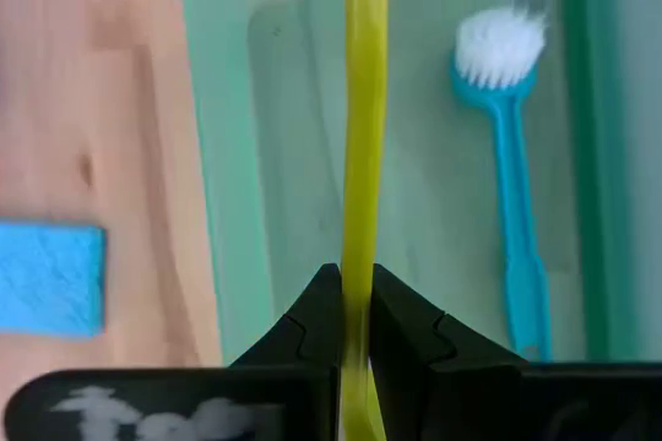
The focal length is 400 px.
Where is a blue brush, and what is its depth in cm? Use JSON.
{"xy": [502, 34], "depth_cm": 17.6}
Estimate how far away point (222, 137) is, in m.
0.22
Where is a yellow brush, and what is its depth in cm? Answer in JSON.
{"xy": [368, 80], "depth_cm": 9.6}
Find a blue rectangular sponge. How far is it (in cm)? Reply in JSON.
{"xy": [17, 271], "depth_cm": 23.1}
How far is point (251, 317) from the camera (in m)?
0.23
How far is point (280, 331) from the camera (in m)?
0.07
